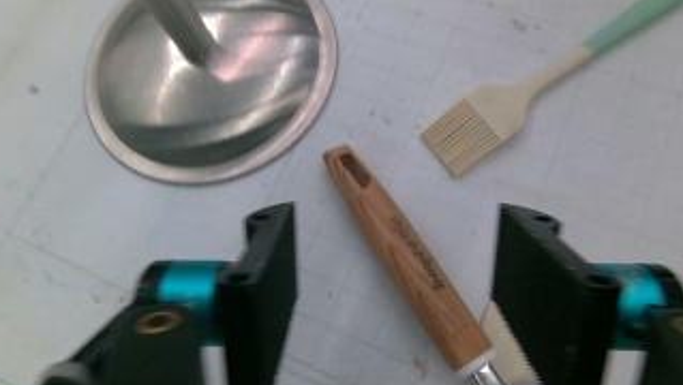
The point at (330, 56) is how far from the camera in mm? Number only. 262
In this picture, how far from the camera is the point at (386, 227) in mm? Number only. 211
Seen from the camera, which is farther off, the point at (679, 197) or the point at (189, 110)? point at (189, 110)
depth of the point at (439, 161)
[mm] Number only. 238
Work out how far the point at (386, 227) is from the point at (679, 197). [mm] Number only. 143
